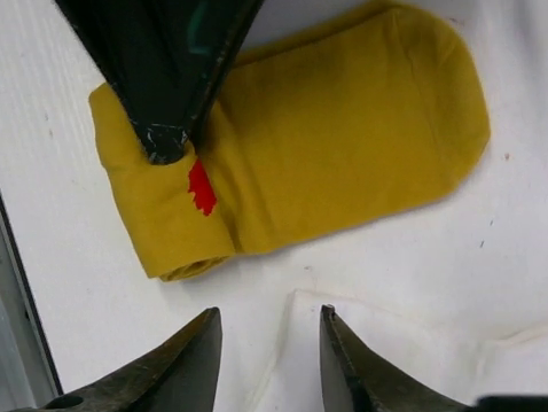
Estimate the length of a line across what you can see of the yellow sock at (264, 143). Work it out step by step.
True span ≈ 16.1 cm
Endpoints: (113, 191), (477, 78)
Span in pixels = √((477 − 113)² + (191 − 78)²) = 381 px
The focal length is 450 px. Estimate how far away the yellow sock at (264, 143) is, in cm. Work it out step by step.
Depth = focal length × true span / span in pixels = 450 × 16.1 / 381 = 19.0 cm
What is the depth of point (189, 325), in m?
0.130
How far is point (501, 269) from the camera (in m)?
0.206
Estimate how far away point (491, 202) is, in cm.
20.2
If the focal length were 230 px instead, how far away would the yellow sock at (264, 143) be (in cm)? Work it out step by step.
Depth = focal length × true span / span in pixels = 230 × 16.1 / 381 = 9.7 cm
